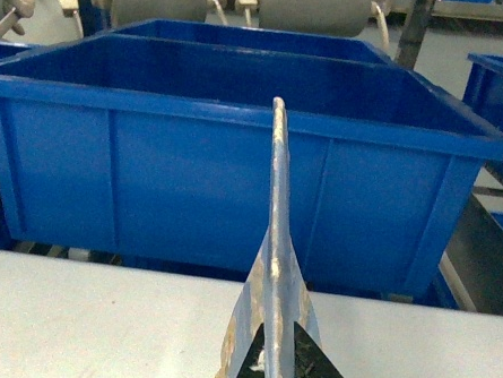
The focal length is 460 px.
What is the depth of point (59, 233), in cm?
45.3
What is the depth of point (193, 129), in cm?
38.1
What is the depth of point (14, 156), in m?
0.416
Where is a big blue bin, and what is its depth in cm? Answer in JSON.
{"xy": [232, 36], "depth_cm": 98.0}
